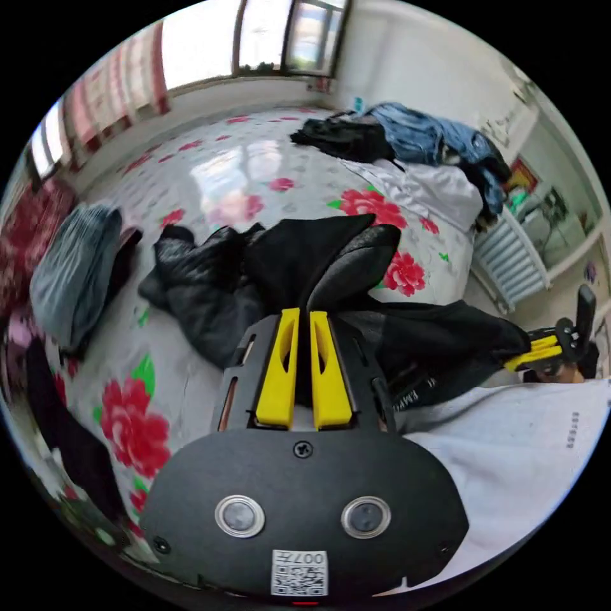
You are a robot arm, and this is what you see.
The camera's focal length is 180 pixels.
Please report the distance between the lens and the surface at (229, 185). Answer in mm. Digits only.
423

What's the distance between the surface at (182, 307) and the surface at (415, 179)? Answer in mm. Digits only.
773

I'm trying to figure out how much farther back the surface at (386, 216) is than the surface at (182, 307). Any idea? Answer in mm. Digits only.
190

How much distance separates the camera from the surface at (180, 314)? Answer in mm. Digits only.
236

